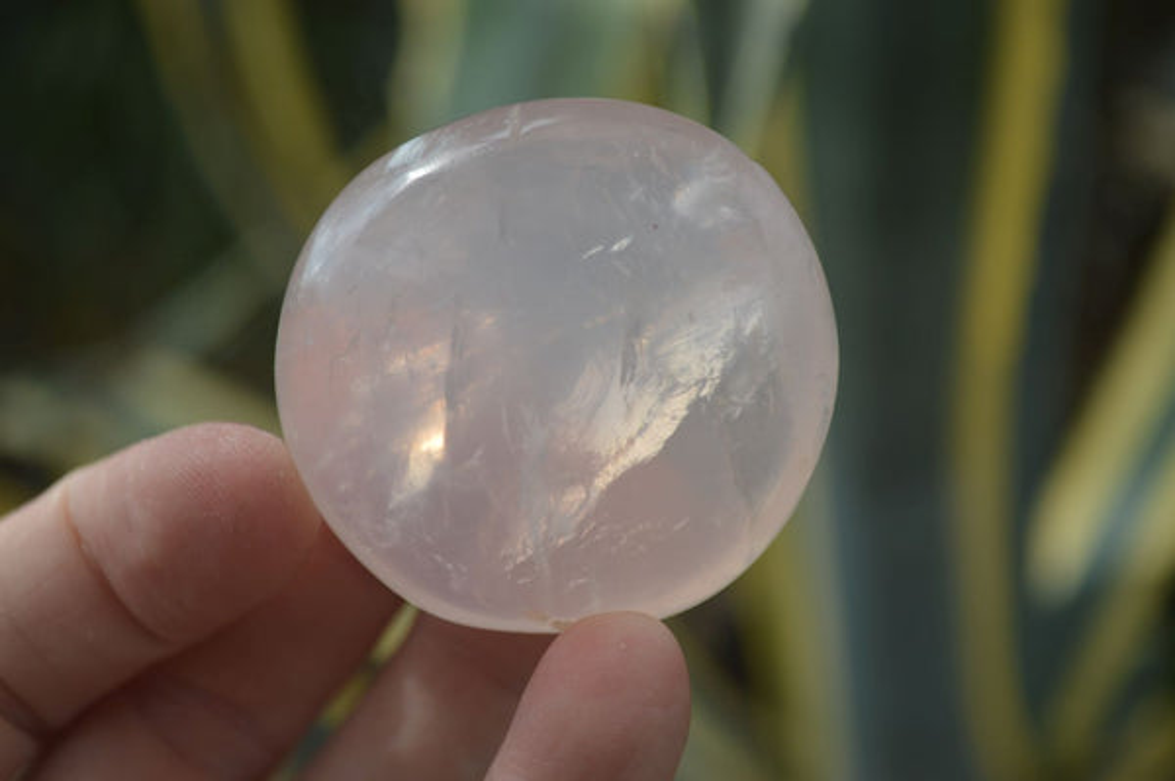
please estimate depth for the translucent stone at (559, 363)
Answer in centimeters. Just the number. 17.0
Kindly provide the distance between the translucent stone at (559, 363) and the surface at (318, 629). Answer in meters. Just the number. 0.054
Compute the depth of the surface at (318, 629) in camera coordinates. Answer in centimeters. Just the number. 20.4
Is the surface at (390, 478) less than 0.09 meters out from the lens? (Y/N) N.
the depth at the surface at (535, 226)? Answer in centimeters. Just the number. 17.3
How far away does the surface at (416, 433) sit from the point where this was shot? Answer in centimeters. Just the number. 17.1
